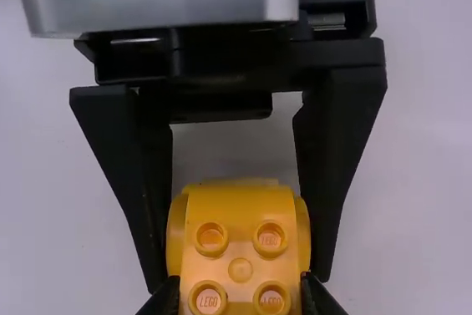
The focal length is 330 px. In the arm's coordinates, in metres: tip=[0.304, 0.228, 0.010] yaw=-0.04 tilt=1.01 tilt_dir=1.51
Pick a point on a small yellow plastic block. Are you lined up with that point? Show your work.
Small yellow plastic block: pixel (238, 233)
Where the gripper would land, going straight down: (238, 292)
Gap right in the image ≈ -0.001 m
Gap up in the image ≈ 0.014 m
Image right, in the arm's axes = (cos(yaw), sin(yaw)) = (cos(-0.04), sin(-0.04)) = (0.999, -0.040)
Image up, in the arm's axes = (-sin(yaw), cos(yaw)) = (0.040, 0.999)
Move = gap right × image right + gap up × image up = -0.001 × (0.999, -0.040) + 0.014 × (0.040, 0.999) = (0.000, 0.014) m
Target = tip + move = (0.304, 0.228) + (0.000, 0.014) = (0.304, 0.242) m
Distance to move = √(0.000² + 0.014²) = 0.014 m
Lined up (within 0.02 m)? 0.014 < 0.02, so yes
